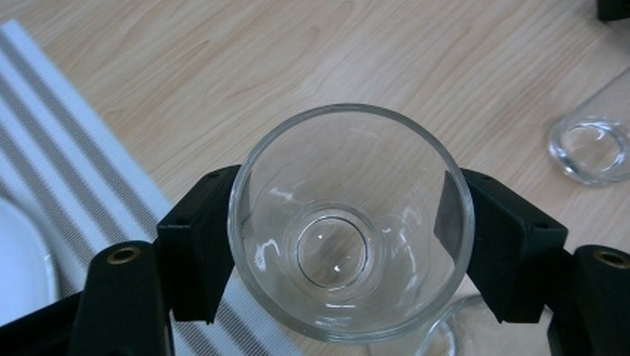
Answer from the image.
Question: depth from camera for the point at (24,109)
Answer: 26.5cm

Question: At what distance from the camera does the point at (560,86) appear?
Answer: 25.2cm

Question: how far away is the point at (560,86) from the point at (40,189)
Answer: 40.9cm

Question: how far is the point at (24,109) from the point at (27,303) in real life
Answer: 16.0cm

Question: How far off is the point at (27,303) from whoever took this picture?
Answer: 20.7cm

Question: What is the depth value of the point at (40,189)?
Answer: 24.2cm

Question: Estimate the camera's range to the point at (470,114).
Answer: 24.7cm

